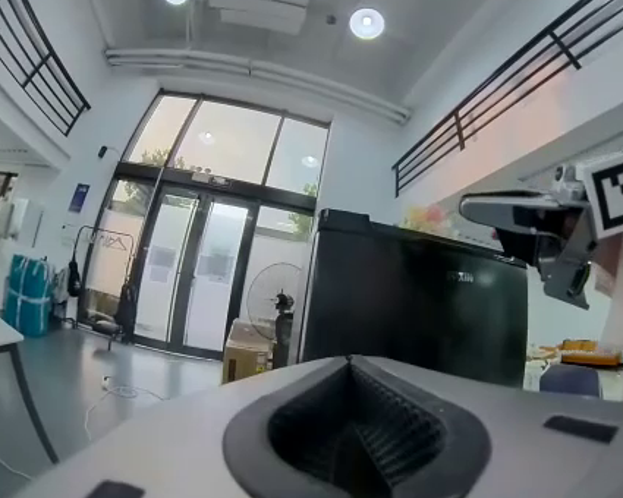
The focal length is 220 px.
Question: Does the spot at pixel (466, 136) lie farther from the camera than the spot at pixel (181, 308)? (Y/N)
Answer: N

Question: Assess if the spot at pixel (175, 268) is at a larger distance from the camera than the fridge at (411, 302). (Y/N)
Write N/A for anything that's not in the picture.
Answer: Y

